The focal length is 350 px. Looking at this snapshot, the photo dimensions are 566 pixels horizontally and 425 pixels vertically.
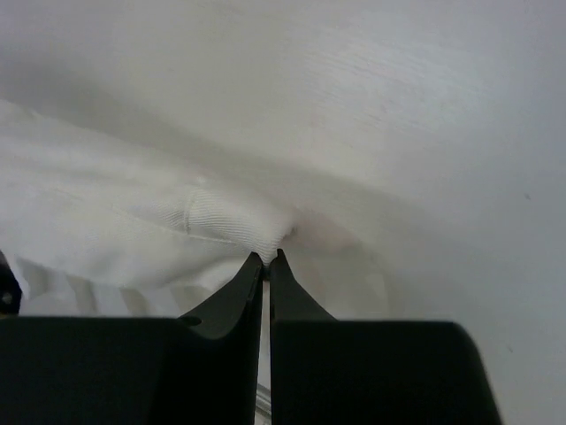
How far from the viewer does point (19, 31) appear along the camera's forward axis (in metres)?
0.461

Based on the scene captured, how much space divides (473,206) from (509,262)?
0.058 m

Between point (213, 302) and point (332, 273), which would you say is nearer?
point (213, 302)

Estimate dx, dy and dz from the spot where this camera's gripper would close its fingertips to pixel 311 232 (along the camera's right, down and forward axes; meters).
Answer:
(0.036, -0.002, 0.211)

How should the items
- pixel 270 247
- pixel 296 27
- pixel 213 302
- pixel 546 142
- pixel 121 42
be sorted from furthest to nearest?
pixel 121 42 > pixel 296 27 > pixel 546 142 > pixel 270 247 > pixel 213 302

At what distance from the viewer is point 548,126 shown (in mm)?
281

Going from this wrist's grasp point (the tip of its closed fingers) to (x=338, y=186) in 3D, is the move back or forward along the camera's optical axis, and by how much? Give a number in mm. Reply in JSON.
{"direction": "forward", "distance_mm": 195}

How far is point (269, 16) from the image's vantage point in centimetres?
34.7

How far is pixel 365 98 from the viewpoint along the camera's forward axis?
0.326 m

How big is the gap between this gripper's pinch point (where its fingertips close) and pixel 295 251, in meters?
0.221

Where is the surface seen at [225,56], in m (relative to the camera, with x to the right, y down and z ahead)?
(-0.062, -0.172, 0.367)

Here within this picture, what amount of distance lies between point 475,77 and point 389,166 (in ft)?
0.333

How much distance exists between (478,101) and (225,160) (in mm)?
250

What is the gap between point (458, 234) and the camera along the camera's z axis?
0.313 metres

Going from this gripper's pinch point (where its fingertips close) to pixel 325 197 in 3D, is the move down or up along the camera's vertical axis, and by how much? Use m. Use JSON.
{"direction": "up", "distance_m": 0.037}

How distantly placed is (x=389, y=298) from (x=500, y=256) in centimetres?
10.5

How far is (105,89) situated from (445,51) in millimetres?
383

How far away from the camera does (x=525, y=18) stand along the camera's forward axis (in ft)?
0.911

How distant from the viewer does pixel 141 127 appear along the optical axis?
0.414 meters

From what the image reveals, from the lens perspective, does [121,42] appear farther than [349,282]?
Yes

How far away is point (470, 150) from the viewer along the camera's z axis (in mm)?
302

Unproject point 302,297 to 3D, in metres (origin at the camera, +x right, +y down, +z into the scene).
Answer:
(0.005, 0.021, 0.091)

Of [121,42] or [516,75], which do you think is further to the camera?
[121,42]

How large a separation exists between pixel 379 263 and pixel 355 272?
0.026 meters

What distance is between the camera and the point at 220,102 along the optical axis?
1.232ft

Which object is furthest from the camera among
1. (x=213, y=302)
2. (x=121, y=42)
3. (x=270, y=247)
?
(x=121, y=42)

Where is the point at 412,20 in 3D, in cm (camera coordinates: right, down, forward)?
(11.5, -17.5, 30.5)
